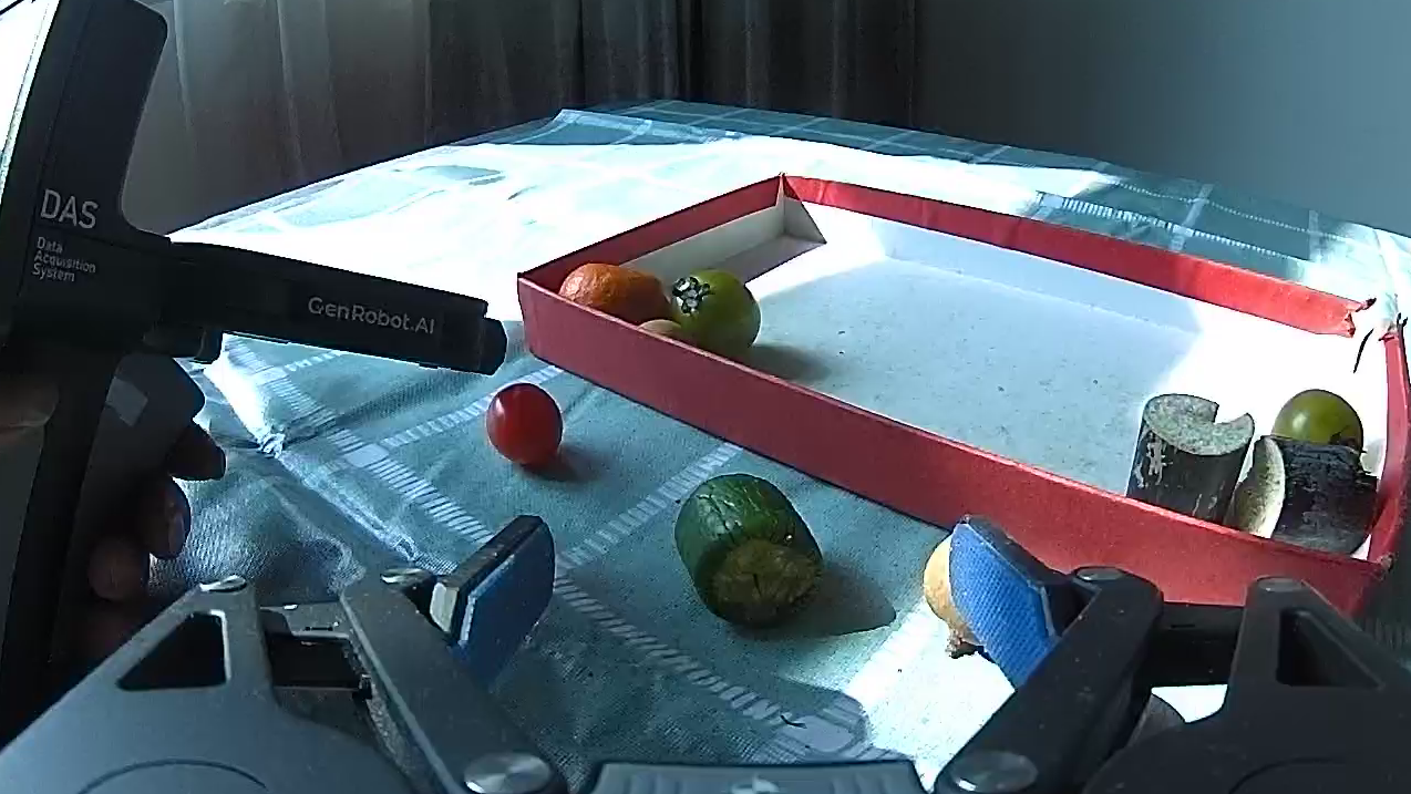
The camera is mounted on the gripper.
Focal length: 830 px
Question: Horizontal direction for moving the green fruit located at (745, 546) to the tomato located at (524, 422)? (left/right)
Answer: Left

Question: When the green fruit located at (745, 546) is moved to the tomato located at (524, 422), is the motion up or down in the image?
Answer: Up

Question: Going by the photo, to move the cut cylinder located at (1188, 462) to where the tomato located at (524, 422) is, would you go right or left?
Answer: Left

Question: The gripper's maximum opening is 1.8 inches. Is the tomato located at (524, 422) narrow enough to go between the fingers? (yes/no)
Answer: Yes

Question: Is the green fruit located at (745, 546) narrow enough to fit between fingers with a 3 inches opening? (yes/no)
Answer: Yes

